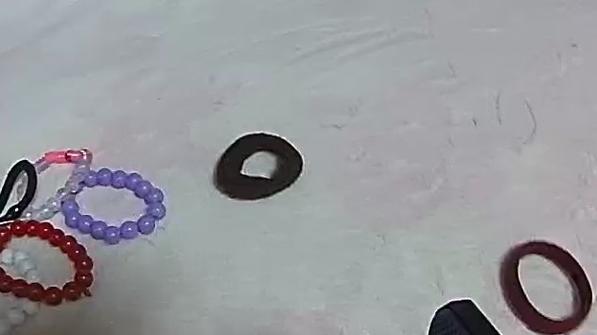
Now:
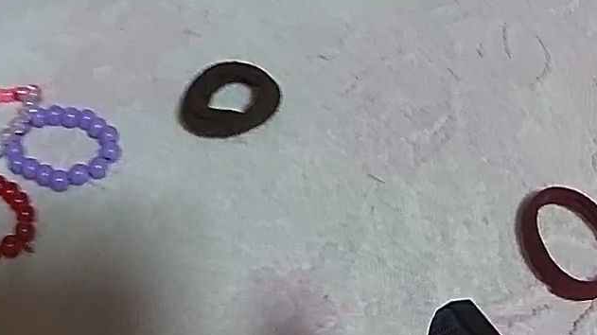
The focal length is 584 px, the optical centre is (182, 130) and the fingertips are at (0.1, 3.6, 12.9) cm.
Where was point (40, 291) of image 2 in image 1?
[98, 329]
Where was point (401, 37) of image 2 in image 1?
[405, 107]
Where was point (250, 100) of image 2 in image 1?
[276, 167]
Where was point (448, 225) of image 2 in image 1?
[440, 270]
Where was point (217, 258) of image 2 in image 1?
[247, 299]
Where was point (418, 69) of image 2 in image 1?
[420, 136]
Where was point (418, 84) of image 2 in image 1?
[419, 150]
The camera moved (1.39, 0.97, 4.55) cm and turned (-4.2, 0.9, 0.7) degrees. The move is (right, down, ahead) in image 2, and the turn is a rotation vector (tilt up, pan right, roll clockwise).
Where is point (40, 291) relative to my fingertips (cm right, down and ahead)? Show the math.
Same point in image 1: (98, 329)
Lens distortion: small
With the camera's turn undone = (98, 329) rotated by (4.2, -0.9, -0.7) degrees = (93, 284)
Parallax in x = 93 − 40 = 53 px
Pixels from centre = 93 − 182 = -89 px
Depth = (focal length × move right − pixels from centre × move ahead) ÷ parallax = (584 × 1.39 − (-89) × 4.55) ÷ 53 = (811.76 − (-404.95)) ÷ 53 = 1216.71 ÷ 53 = 23.0 cm
Right of the camera ≈ -5.9 cm
Down from the camera ≈ 6.7 cm
From the fingertips = (right, down, depth) − fingertips = (-5.9, 6.7, 23.0) − (0.1, 3.6, 12.9) = (-6.0, 3.1, 10.1) cm
Between the fingers? no
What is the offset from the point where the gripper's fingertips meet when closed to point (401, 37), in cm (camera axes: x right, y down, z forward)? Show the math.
Same point in image 1: (405, 107)
Lens distortion: too large to triangulate
Depth ≈ 30.6 cm
Right of the camera ≈ 12.2 cm
Down from the camera ≈ -5.2 cm
From the fingertips = (right, down, depth) − fingertips = (12.2, -5.2, 30.6) − (0.1, 3.6, 12.9) = (12.1, -8.8, 17.7) cm
Between the fingers? no
